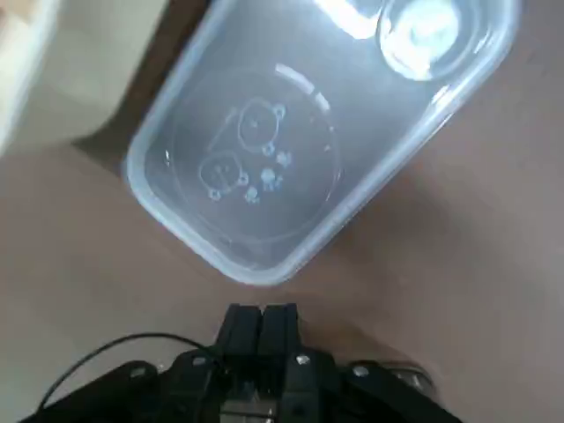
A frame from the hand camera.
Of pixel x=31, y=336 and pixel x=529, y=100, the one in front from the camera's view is pixel x=529, y=100.
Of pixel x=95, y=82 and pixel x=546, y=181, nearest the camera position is pixel x=95, y=82.
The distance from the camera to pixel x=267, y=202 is 183 mm.
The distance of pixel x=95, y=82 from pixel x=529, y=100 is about 172 mm.
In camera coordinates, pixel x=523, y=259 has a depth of 168 mm.
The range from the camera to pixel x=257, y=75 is 164 mm.
